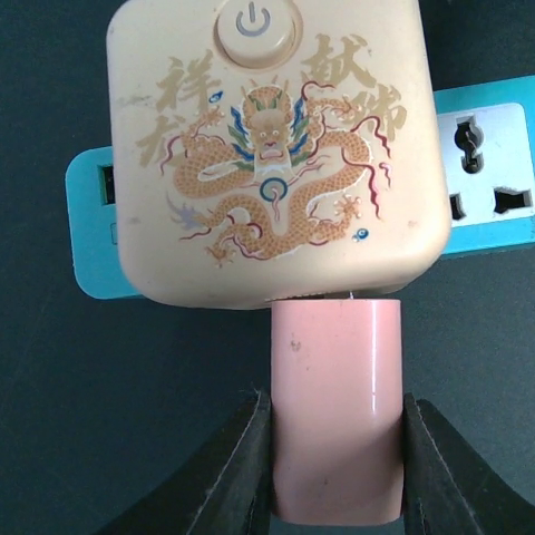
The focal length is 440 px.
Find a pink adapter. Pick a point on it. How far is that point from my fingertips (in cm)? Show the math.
Where the fingertips would meet: pixel (336, 417), depth ~ 9.6 cm
Pink adapter: pixel (281, 178), depth ~ 6.6 cm
Ahead = object depth - fingertip depth = 6.6 - 9.6 = -3.0 cm
Right of the fingertips ~ -0.8 cm
Down from the fingertips ~ -4.6 cm
Total distance = sqrt(ahead**2 + right**2 + down**2) = sqrt((-3.0)**2 + (-0.8)**2 + (-4.6)**2) = 5.5 cm
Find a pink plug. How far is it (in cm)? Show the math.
Location: (338, 389)
Edge pixels: (273, 413), (401, 411)
Span in pixels = sqrt((401 - 273)**2 + (413 - 411)**2) = 128 px
Physical span ~ 2.3 cm
Distance from the camera = focal length * physical span / span in pixels = 440 * 2.3 / 128 = 7.9 cm
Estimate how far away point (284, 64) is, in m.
0.07
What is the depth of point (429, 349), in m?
0.14
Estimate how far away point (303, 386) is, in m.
0.08
